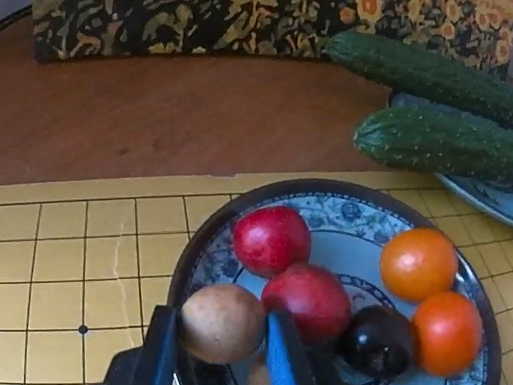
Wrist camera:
With x growing to the right, is centre_x minus the yellow gridded board at pixel (8, 270)'s x less than zero?
Answer: no
To keep a napkin apart from the blue-patterned plate at pixel (351, 222), which side of the photo, right or left, should it be placed on?
Answer: left
Sharing only one half of the picture, right or left, which half would mostly show the blue-patterned plate at pixel (351, 222)?
Answer: right
